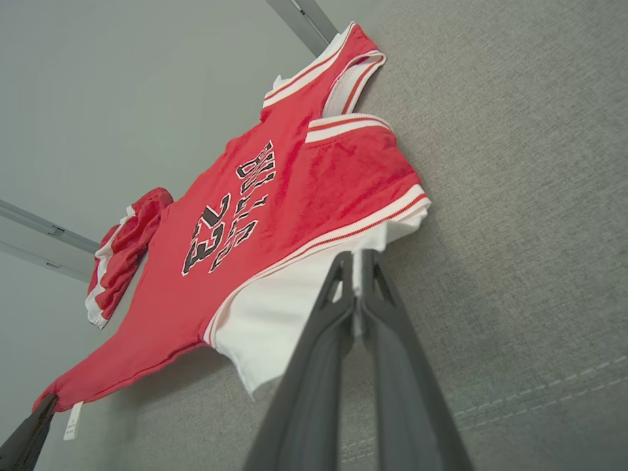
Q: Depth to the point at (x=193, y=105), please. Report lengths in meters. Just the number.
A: 0.758
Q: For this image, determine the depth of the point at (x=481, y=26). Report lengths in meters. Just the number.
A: 0.213
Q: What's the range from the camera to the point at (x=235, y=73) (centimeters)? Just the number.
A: 70.8
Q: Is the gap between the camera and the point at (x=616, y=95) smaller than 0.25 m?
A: Yep.
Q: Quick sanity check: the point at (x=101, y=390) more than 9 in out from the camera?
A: Yep.
